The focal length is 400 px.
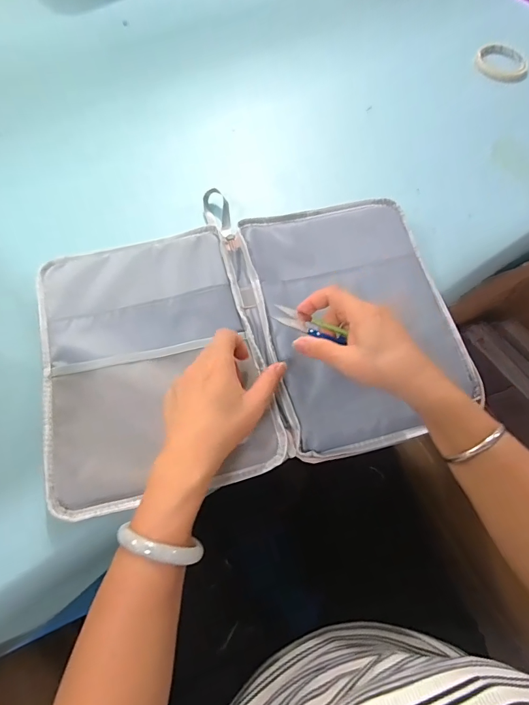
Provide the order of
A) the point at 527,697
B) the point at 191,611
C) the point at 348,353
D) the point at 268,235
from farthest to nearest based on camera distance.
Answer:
the point at 191,611, the point at 268,235, the point at 348,353, the point at 527,697

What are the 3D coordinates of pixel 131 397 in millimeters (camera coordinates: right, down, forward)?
(-132, 44, 393)

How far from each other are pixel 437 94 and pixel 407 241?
0.33 metres

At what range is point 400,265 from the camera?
46.7 centimetres

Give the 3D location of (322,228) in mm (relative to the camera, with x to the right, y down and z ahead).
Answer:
(72, -152, 484)

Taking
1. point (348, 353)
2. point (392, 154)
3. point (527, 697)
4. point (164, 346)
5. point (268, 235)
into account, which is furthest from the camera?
point (392, 154)

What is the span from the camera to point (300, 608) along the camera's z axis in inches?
22.11

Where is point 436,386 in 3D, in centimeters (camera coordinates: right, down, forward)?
(14.5, 2.8, 33.3)

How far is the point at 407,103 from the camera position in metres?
0.61

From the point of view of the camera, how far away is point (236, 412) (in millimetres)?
335

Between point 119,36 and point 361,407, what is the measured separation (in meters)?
0.78

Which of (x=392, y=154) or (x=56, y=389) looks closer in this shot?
(x=56, y=389)

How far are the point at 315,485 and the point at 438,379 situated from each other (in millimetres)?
365

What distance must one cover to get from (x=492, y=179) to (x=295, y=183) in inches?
11.44

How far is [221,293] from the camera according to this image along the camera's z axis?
0.44 m

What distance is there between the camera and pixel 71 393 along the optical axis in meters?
0.39

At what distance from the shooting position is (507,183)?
21.66 inches

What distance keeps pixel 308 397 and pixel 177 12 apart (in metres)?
0.77

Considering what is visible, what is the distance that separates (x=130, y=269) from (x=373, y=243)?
290 millimetres

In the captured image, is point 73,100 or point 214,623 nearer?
point 214,623

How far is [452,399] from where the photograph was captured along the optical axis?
1.085 feet

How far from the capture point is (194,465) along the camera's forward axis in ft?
1.00
